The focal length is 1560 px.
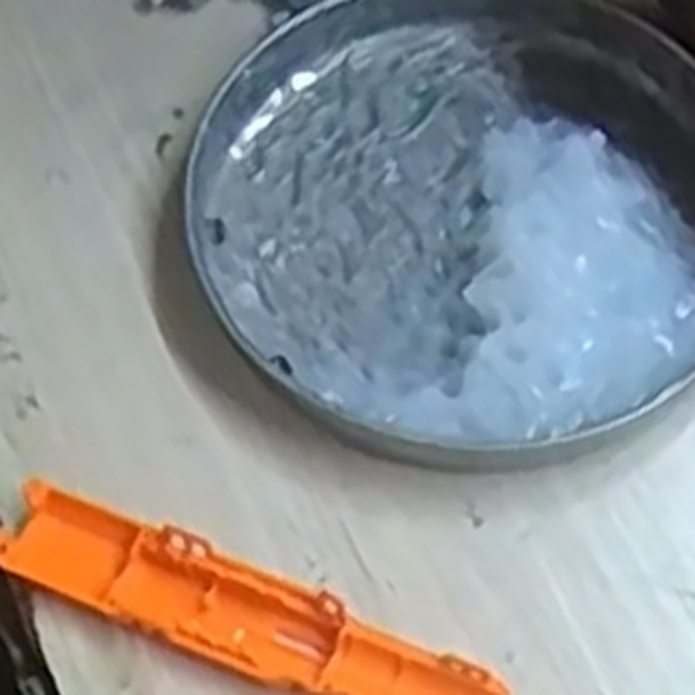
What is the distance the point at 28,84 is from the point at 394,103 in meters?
0.104

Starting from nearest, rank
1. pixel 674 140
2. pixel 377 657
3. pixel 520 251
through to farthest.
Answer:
pixel 377 657, pixel 520 251, pixel 674 140

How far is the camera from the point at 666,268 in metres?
0.397

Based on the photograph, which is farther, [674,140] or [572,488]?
[674,140]

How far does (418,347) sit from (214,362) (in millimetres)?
52

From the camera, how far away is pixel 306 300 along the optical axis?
1.344ft

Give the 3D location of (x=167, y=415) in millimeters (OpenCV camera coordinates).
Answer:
(-46, 17, 395)

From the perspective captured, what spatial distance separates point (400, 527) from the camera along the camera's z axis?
0.382m

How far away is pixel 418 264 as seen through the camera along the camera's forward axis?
1.361 feet

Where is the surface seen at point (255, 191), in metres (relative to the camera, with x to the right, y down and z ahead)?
(-0.025, -0.042, 0.422)

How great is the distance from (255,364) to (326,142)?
72 mm

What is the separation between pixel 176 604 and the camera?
362mm

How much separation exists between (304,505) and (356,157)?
0.103 m

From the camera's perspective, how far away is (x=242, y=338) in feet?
1.314

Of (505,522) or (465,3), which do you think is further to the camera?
(465,3)

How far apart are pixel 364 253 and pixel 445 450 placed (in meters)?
0.066

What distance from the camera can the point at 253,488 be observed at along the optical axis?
0.385 metres

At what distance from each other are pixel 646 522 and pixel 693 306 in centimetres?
5.6

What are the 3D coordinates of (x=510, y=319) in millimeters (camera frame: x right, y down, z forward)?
(40, -7, 387)

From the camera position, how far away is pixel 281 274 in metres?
0.412

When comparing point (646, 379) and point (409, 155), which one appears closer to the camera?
point (646, 379)

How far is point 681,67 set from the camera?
436mm

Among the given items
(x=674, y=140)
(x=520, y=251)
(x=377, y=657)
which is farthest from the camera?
(x=674, y=140)
